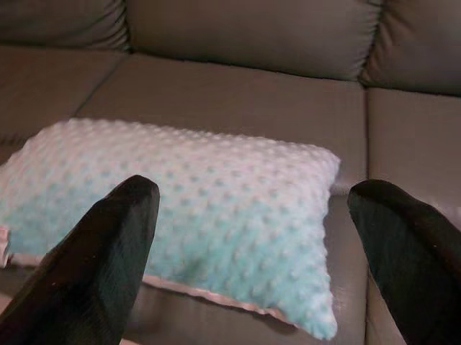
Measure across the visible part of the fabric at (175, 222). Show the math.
Real size ~ 18.5 cm
Edges: (160, 277), (201, 132)
Apparent size = sqrt((201 - 160)**2 + (277 - 132)**2) = 151 px
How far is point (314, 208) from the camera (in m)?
0.315
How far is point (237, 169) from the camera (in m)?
0.335
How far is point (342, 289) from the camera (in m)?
0.375
